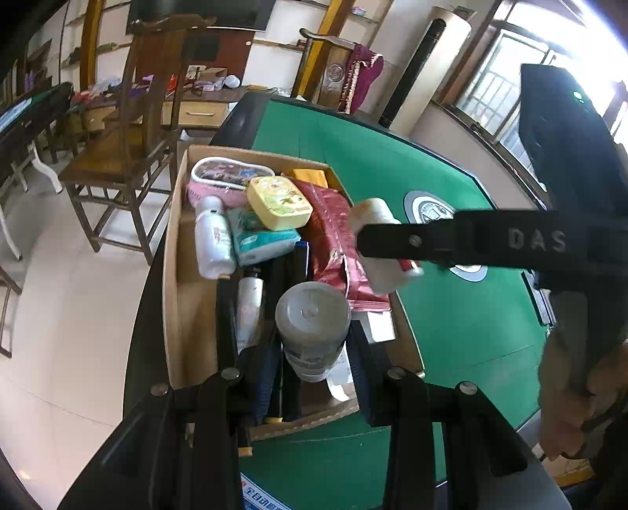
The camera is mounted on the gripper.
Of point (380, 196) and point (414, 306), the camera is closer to point (414, 306).
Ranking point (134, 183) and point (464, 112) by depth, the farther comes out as point (464, 112).
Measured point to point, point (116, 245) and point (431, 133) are 92.7 in apart.
